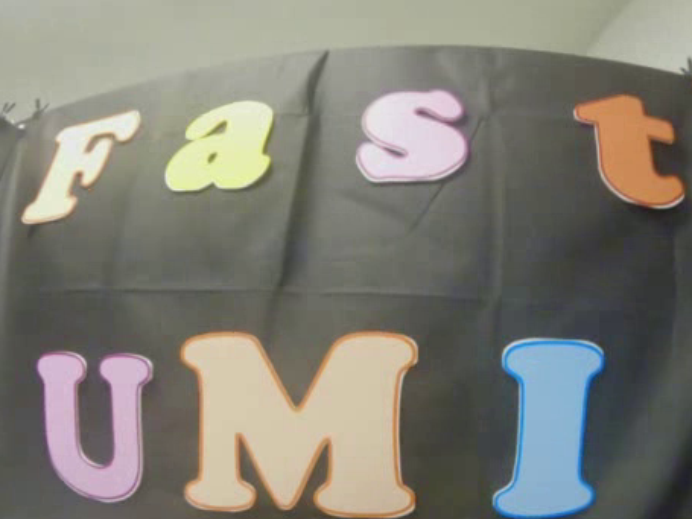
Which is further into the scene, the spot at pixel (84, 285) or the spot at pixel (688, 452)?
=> The spot at pixel (84, 285) is farther.
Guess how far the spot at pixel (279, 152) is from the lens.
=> Its depth is about 87.2 cm.
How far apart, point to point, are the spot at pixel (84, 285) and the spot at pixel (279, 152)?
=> roughly 45.7 cm
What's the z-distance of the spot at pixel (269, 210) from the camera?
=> About 83.2 cm from the camera.
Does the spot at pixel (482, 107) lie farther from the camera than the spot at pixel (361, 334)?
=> Yes
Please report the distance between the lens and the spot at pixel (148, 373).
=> It's 74.9 cm away.
